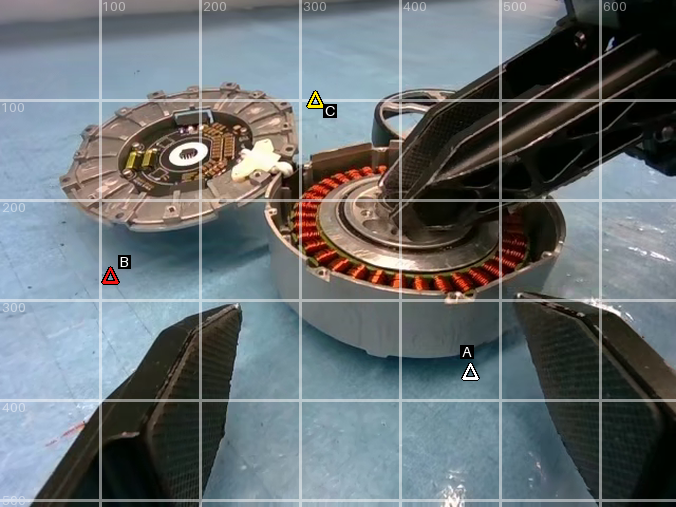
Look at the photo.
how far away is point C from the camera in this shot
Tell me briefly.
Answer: Maybe 11.8 inches.
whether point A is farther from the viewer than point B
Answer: nope
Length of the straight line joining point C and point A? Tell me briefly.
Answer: 9.3 inches
